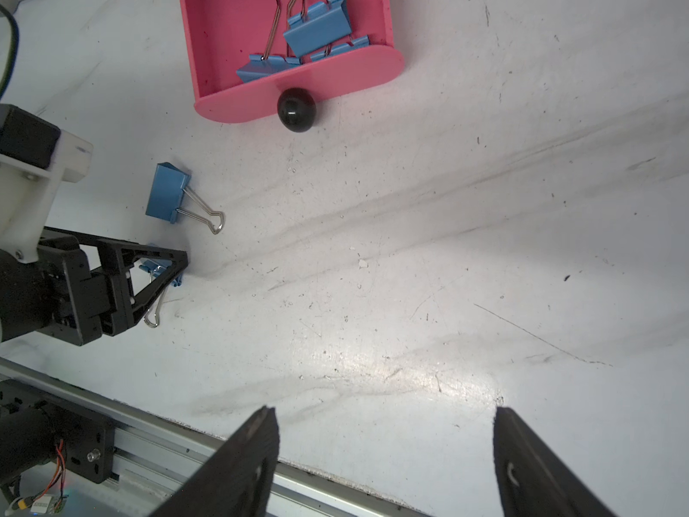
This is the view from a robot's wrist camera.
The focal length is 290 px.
In a Cartesian frame with y pointing up over the image, would subtracting the y of the blue binder clip at [170, 184] from the y of the smaller blue clip at [259, 67] give a positive or negative number?
Answer: positive
Tap the black knob on its side nearest the blue binder clip at [170, 184]. Does it scoot left or right as the camera sees it?
Answer: right
Turn the picture a full 360 degrees. Is the black knob now to the left or right of the blue binder clip at [170, 184]?
Answer: right
Using screen coordinates where y increases downward, is the dy needed to move a cursor from the blue binder clip at [170, 184] to the black knob positive or negative?
Answer: negative
